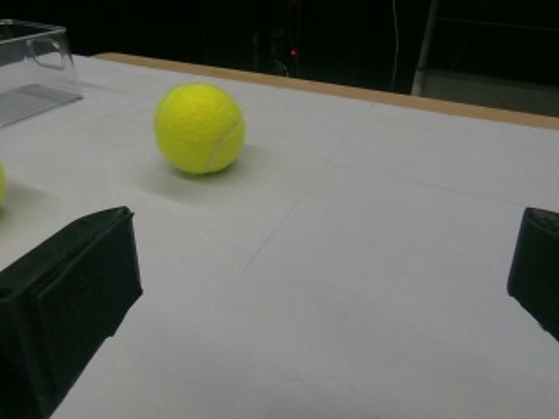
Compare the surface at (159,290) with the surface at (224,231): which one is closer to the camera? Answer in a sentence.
The surface at (159,290) is closer to the camera.
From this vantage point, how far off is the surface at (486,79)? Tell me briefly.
Roughly 143.6 cm.
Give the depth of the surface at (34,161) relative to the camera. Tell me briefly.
Somewhere near 31.3 cm.
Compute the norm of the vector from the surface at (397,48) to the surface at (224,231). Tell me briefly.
Around 155.6 cm.
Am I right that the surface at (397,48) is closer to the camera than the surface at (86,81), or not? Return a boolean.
False
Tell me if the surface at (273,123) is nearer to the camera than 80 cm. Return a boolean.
True
